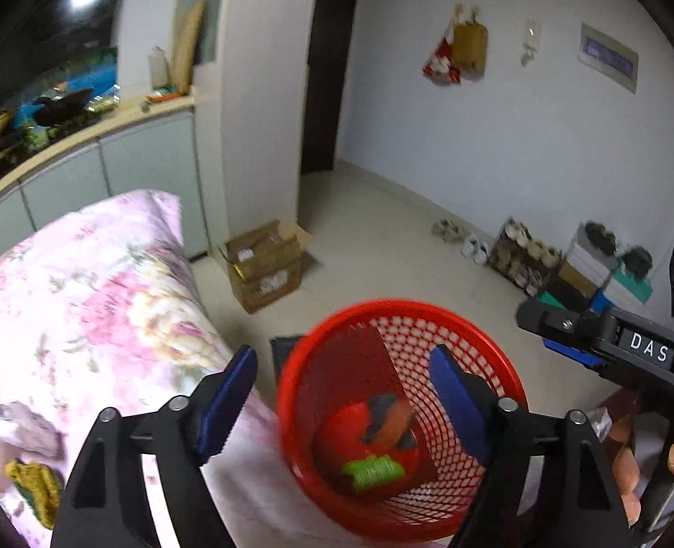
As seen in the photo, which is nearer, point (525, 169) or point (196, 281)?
point (196, 281)

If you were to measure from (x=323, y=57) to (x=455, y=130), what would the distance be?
110.1cm

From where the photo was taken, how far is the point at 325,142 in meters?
2.100

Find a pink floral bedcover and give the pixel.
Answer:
(99, 305)

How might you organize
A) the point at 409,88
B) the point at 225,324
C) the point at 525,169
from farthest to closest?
1. the point at 409,88
2. the point at 525,169
3. the point at 225,324

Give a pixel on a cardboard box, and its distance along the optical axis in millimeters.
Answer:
(264,265), 944 millimeters

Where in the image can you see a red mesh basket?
[459,347]

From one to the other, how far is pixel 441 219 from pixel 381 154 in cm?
72.4

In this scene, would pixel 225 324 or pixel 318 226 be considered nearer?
pixel 225 324

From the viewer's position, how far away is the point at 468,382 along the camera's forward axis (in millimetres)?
80

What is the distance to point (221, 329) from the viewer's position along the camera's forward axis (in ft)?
3.148

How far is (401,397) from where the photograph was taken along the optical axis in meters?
0.309

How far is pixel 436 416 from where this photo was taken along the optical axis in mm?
276

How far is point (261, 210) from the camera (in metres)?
0.996

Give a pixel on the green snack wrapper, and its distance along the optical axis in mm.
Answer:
[374, 470], 240 mm

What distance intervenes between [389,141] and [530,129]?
1051 mm

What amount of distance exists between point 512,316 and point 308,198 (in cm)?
145.8

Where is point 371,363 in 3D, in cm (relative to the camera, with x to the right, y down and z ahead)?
(3.7, 9.6, 27.8)

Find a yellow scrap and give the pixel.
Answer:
(33, 486)

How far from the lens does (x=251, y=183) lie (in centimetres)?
89.2

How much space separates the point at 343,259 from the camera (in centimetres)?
135.2

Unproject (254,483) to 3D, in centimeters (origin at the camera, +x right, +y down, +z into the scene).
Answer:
(-4.4, 11.0, 10.7)
